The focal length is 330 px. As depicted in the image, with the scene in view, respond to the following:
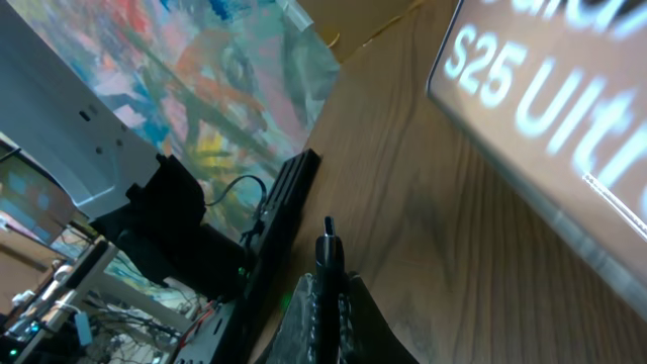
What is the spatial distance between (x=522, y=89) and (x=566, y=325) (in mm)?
148

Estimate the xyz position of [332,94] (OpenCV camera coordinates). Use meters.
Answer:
(0.023, -0.168, 0.643)

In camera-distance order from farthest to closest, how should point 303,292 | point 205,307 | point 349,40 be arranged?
point 349,40 → point 205,307 → point 303,292

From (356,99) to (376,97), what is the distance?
2.23 inches

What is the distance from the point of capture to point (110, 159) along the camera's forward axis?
25.4 centimetres

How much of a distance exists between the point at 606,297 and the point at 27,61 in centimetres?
36.2

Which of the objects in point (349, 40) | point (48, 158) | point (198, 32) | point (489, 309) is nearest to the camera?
point (489, 309)

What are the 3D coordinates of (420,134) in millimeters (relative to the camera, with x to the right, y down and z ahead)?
(103, -47, 338)

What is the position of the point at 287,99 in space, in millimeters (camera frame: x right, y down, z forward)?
(-92, -226, 915)

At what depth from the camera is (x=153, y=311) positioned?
1.316 m

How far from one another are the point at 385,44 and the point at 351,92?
0.410 ft

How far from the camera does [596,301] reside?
0.150m

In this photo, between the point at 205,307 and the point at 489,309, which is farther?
the point at 205,307

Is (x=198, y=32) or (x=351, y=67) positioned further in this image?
(x=198, y=32)

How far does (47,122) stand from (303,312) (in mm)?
248

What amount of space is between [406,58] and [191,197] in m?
0.373

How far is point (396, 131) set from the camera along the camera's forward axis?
14.81 inches

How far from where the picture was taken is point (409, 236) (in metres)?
0.257

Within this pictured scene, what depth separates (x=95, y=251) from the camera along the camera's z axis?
1245 millimetres

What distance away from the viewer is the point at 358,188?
35.5 cm

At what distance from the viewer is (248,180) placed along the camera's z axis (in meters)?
1.250

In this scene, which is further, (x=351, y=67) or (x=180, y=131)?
(x=180, y=131)

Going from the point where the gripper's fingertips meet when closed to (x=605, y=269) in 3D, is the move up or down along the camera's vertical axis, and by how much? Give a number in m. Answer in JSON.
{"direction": "up", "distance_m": 0.023}

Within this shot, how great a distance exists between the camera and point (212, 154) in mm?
1191

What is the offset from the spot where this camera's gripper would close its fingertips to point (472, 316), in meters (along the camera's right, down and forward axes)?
(0.086, 0.042, 0.089)

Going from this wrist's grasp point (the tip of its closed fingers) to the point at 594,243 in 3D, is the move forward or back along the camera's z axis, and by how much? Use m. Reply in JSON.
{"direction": "back", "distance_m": 0.049}

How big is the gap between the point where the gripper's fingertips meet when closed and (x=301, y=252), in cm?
25.8
